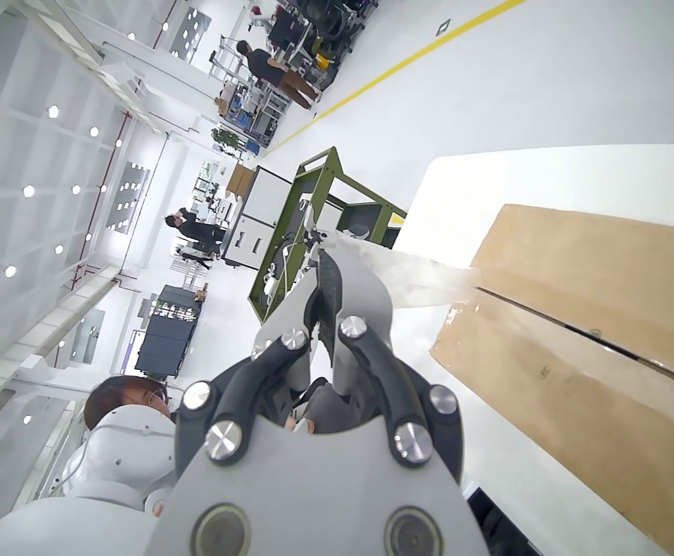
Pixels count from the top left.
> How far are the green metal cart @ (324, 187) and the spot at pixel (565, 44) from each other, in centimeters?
141.9 centimeters
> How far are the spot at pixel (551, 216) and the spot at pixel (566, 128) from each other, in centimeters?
115.0 centimeters
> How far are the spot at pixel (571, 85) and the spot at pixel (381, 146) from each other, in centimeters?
133.8 centimeters
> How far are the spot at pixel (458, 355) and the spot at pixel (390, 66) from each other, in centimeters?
305.8 centimeters
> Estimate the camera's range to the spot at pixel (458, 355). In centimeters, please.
32.8 centimeters
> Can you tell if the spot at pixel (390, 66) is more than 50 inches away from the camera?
yes
